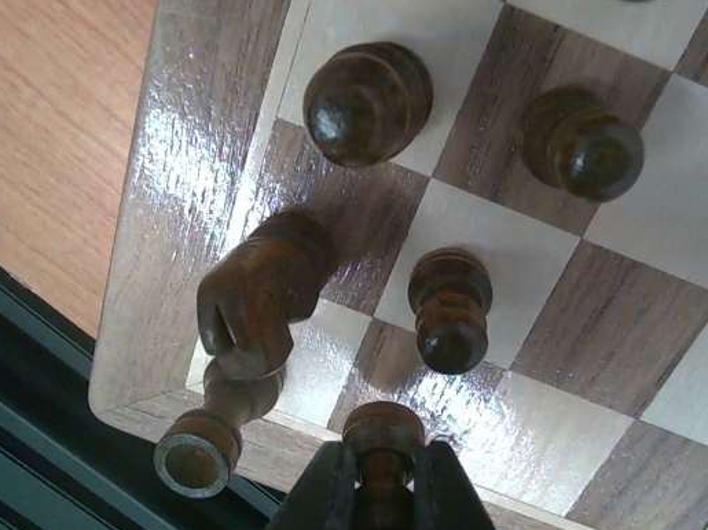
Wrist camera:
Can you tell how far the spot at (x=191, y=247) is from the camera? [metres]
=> About 0.109 m.
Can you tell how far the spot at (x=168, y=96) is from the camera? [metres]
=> About 0.100 m.
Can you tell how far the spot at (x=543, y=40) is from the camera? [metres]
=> About 0.087 m.
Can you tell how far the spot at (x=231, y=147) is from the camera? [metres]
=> About 0.101 m.
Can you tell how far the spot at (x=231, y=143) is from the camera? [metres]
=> About 0.101 m.
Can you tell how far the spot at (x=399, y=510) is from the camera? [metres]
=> About 0.082 m.
